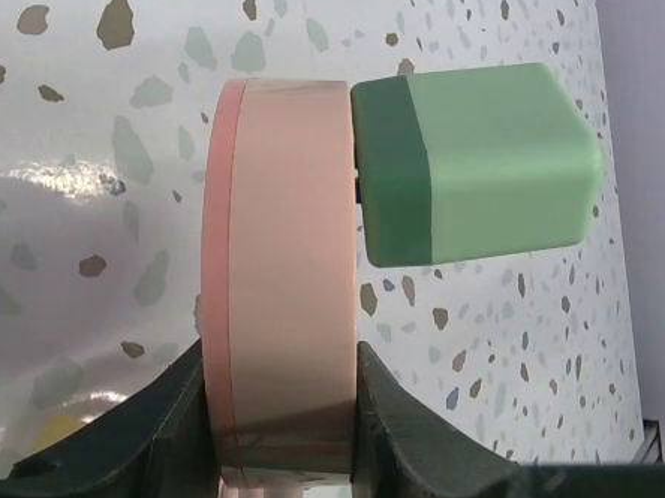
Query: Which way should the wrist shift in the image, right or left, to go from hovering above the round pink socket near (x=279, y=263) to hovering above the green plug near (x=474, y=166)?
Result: right
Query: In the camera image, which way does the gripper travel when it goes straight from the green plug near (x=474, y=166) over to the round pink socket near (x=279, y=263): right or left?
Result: left
